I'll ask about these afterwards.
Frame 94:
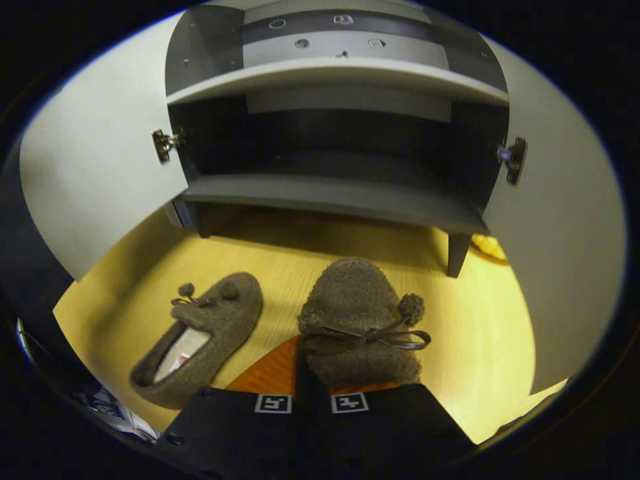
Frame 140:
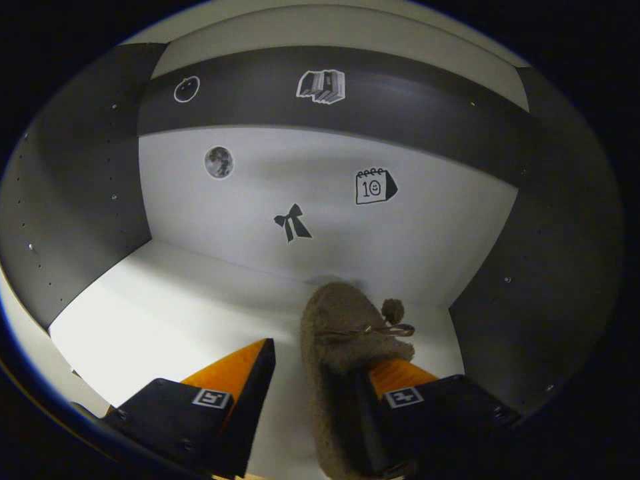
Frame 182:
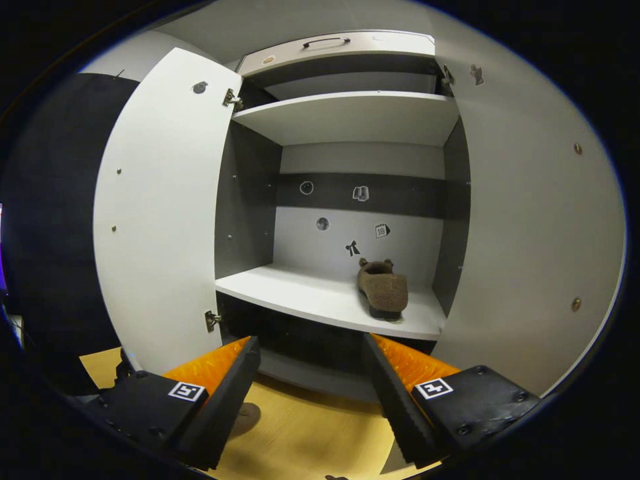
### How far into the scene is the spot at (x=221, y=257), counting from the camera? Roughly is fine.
46 centimeters

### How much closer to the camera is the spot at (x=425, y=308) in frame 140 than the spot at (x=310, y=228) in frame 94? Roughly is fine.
15 centimeters

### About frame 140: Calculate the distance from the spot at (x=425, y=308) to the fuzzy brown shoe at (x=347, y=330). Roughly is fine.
19 centimeters

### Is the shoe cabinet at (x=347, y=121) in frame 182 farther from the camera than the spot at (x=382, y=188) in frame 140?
yep

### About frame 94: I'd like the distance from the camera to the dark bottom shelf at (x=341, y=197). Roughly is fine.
26 centimeters

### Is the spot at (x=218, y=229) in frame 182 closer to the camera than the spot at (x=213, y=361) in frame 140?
nope

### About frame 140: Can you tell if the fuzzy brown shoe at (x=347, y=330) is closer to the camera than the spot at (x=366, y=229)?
yep

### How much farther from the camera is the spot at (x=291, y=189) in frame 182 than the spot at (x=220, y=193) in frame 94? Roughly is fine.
36 centimeters

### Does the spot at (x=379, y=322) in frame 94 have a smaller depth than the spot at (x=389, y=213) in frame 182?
yep

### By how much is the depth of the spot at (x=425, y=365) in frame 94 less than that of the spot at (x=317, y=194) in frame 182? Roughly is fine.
44 centimeters

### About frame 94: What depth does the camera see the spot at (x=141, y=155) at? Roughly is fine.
20 centimeters

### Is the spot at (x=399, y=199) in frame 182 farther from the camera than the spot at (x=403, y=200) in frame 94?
yep

